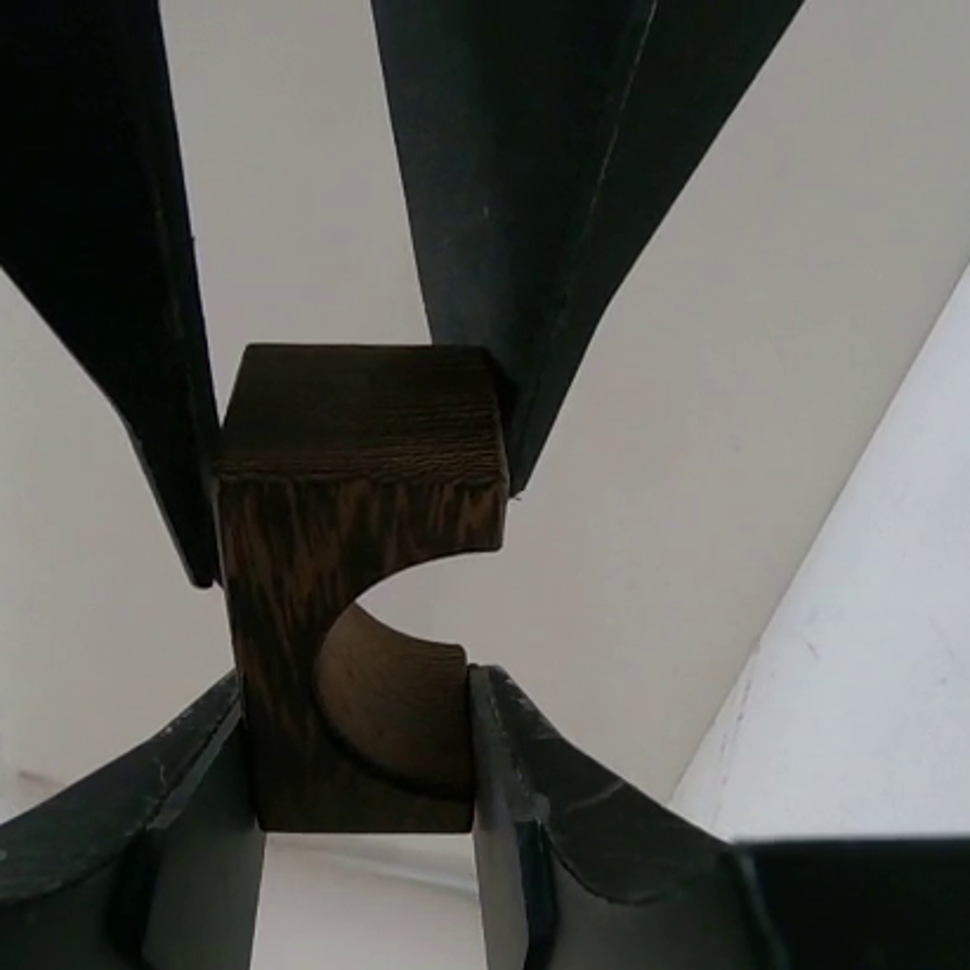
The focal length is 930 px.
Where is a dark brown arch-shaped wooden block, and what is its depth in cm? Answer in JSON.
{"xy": [362, 466], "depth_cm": 9.2}
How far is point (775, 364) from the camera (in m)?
0.543
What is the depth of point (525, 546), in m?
0.624
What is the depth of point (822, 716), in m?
0.535
